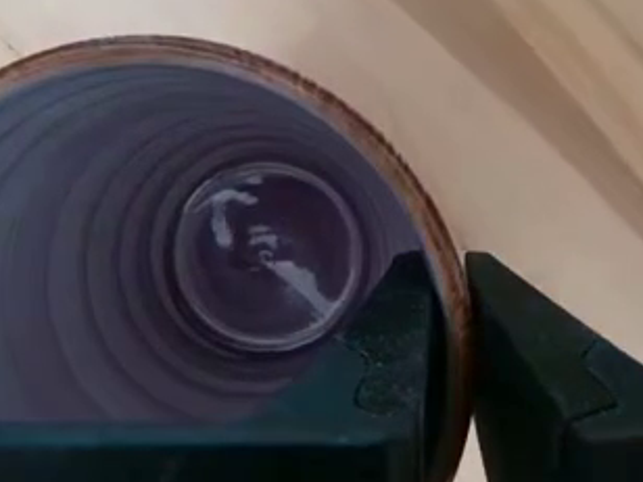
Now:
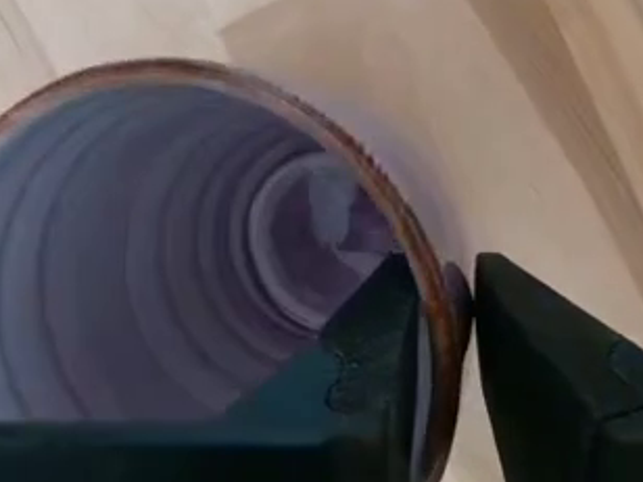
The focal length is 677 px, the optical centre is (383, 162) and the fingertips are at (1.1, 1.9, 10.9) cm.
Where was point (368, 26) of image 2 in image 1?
[331, 67]
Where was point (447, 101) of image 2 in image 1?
[435, 131]
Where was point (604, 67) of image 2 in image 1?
[578, 68]
